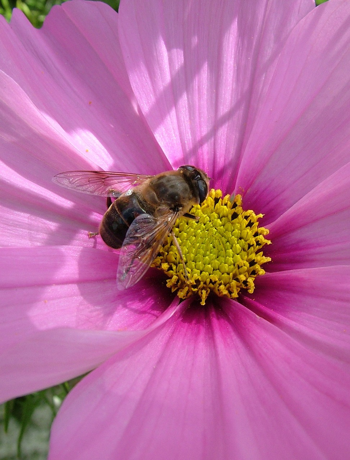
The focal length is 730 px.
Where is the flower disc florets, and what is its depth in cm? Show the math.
Pixel: (215, 249)
Opposite edges: (171, 287), (261, 214)
Span in pixels = √((261 − 171)² + (287 − 214)²) = 116 px
Actual span ≈ 1.4 cm
Distance from the camera = focal length × actual span / span in pixels = 730 × 1.4 / 116 = 8.8 cm
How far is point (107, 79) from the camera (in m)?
0.091
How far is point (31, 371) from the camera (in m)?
0.064
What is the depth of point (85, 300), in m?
0.078
